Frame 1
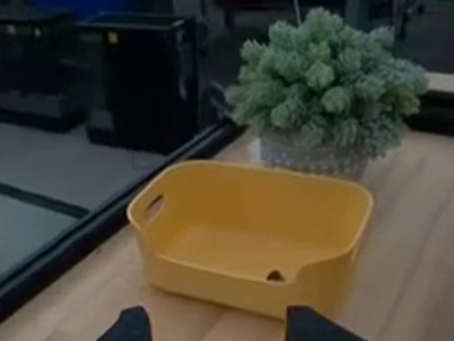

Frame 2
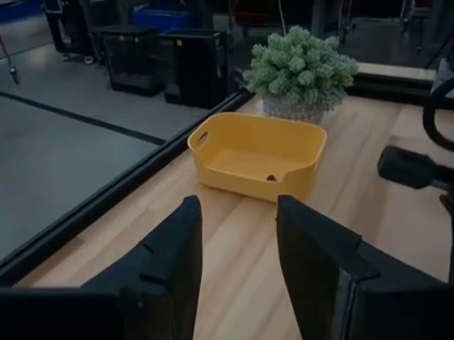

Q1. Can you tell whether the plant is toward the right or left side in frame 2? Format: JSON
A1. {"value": "right"}

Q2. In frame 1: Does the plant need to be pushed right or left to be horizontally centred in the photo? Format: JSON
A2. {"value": "left"}

